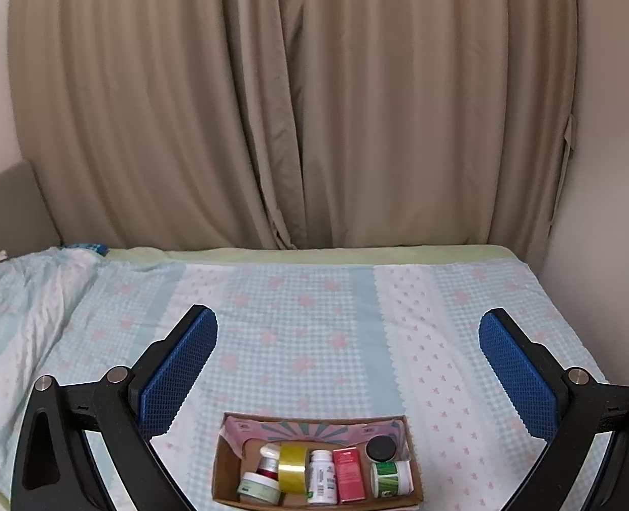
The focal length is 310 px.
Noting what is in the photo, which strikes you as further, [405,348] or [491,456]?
[405,348]

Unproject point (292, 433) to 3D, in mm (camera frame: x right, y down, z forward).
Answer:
(-45, 314, 486)

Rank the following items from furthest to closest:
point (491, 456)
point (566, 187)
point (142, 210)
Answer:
point (142, 210)
point (566, 187)
point (491, 456)

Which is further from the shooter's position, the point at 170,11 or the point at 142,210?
the point at 142,210

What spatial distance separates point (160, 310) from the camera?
0.830m

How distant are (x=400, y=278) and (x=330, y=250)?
0.838 feet

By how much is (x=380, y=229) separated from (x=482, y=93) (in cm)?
53.4

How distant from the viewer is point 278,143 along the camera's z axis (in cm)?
87.7

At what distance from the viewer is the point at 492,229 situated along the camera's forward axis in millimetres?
979

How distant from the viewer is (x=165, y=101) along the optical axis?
791 mm

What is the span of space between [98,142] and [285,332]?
92.0 cm

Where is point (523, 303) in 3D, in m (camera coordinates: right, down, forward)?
(0.607, 0.157, 0.762)

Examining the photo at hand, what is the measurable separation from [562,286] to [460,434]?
691mm

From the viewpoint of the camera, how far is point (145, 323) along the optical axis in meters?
0.786

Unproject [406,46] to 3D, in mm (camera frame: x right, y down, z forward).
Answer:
(235, -559, 673)

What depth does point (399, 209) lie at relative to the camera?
940 mm

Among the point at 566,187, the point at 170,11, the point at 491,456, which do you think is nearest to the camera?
the point at 491,456

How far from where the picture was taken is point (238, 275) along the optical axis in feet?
3.147

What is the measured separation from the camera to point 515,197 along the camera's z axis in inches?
34.79

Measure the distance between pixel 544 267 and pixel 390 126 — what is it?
0.779m

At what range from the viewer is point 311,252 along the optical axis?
1.034 meters

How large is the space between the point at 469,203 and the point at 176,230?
1.010m

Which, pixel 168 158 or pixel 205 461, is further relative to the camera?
pixel 168 158
